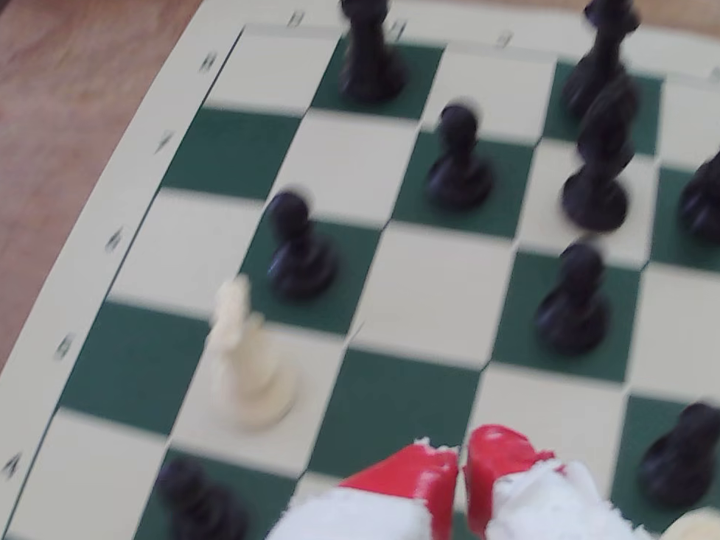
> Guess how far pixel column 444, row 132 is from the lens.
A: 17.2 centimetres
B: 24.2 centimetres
B
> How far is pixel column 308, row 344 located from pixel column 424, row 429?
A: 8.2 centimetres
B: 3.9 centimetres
B
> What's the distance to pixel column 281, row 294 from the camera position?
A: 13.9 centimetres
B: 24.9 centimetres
B
